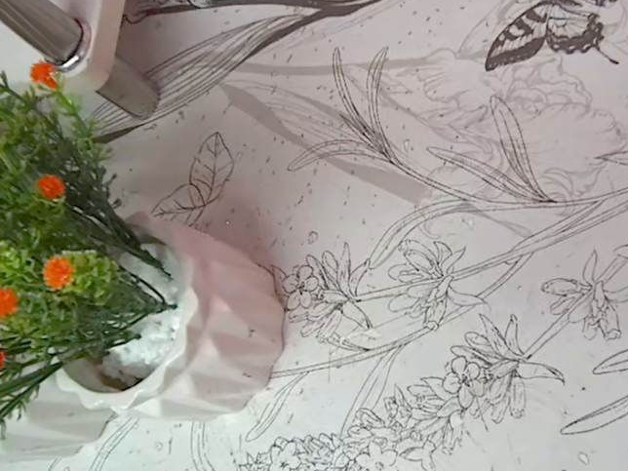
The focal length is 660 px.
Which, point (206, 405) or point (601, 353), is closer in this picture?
point (601, 353)

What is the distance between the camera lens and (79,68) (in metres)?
0.378

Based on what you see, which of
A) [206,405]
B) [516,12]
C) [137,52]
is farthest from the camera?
[137,52]

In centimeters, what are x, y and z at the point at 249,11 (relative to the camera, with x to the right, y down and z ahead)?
(-3.7, -12.9, 42.5)

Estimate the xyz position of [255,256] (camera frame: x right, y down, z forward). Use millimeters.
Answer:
(-30, 12, 378)

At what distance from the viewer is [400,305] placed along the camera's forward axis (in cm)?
33.4

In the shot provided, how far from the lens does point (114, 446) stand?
0.387m

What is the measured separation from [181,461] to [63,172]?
0.171 metres

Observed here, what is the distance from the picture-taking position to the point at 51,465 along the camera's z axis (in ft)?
1.318

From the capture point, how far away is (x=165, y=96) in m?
0.437

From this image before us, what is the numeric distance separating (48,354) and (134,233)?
0.063m

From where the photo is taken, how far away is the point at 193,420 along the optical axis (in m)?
0.369

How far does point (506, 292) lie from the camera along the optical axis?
311mm

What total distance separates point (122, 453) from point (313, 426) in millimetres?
118

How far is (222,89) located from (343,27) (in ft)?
0.273

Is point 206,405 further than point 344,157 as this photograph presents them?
No

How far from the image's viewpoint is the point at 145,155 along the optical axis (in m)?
0.431
